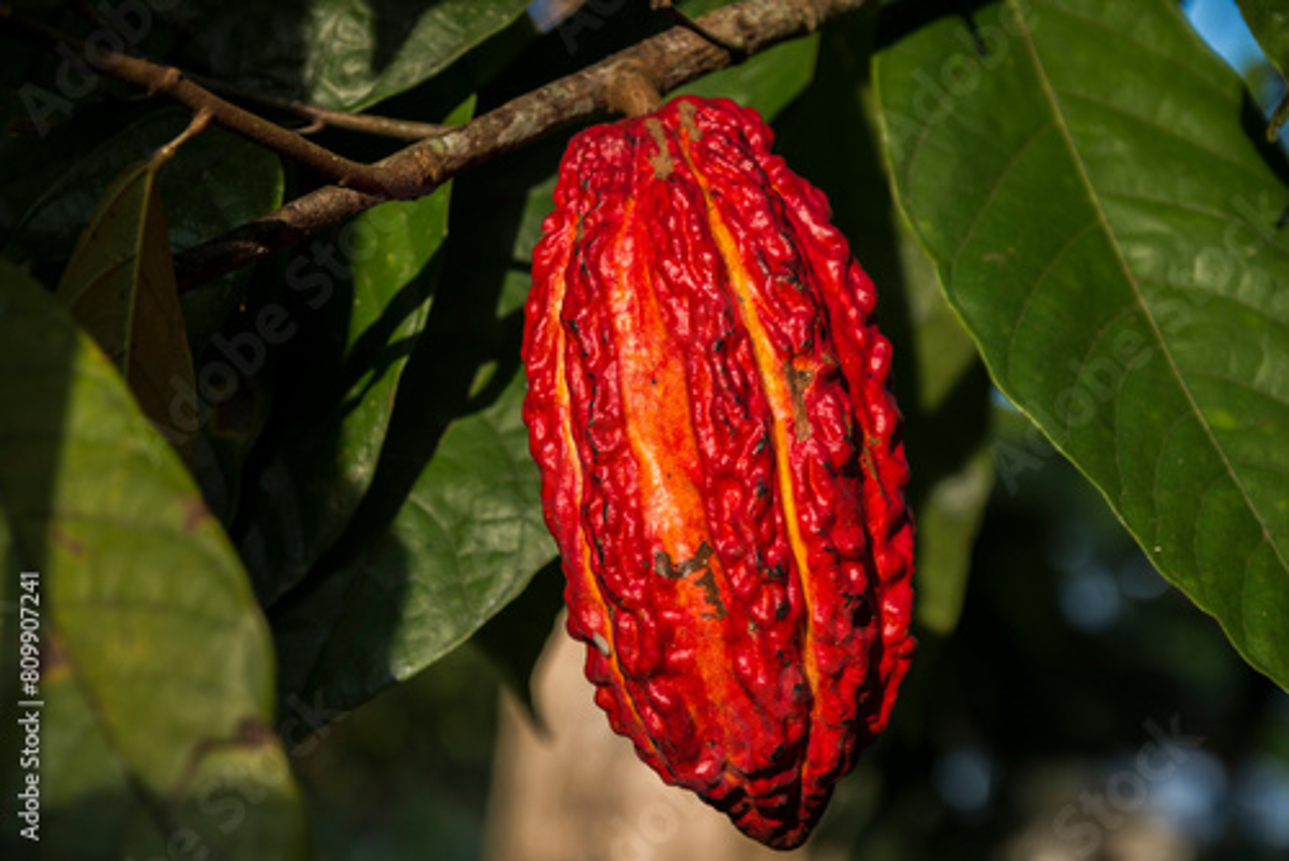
width of the ripe cocoa pod at [720, 460] ... 8 cm
length (the ripe cocoa pod at [720, 460]) ... 18 cm
